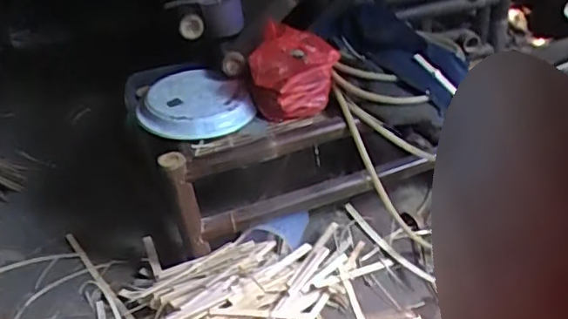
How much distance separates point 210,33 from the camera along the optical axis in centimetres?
157.7

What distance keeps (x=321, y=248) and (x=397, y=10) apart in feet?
2.860

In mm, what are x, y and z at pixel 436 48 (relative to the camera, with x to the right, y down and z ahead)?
(455, -333, 1645)

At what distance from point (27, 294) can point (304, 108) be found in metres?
1.035

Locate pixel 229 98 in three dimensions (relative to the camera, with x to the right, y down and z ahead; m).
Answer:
(-0.158, -0.178, 1.589)

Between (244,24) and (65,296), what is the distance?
0.997 metres

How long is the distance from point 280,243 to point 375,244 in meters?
0.296

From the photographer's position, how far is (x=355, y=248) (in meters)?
1.691

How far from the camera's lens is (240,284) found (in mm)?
1519

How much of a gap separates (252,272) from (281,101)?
0.488 meters

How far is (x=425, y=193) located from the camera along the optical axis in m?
1.858

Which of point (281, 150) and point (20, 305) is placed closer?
point (281, 150)

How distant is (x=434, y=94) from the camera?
1.507 m

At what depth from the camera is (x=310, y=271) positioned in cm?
159.7

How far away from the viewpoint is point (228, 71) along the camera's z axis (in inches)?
63.20

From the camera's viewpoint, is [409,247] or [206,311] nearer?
[206,311]

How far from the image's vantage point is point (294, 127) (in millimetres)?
1541

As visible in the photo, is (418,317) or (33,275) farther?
(33,275)

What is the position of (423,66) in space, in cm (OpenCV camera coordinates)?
(39.4, -26.2, 155.0)

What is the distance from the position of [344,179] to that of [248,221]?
0.313 metres

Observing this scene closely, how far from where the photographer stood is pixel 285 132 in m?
1.529
